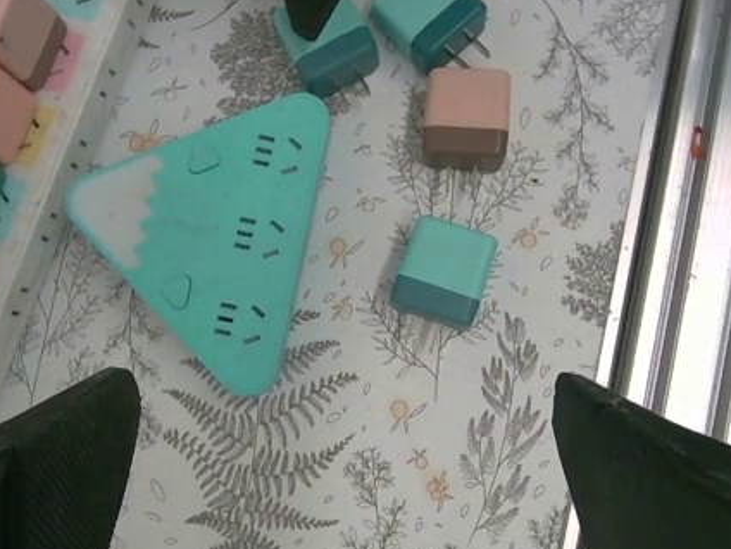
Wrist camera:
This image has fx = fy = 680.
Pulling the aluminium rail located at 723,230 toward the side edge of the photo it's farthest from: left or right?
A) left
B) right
A
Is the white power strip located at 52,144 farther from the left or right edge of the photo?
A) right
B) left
A
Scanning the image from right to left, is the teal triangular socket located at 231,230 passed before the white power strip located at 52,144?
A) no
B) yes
B
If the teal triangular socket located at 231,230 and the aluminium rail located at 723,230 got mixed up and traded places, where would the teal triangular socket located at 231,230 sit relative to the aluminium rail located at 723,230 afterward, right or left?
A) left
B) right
B
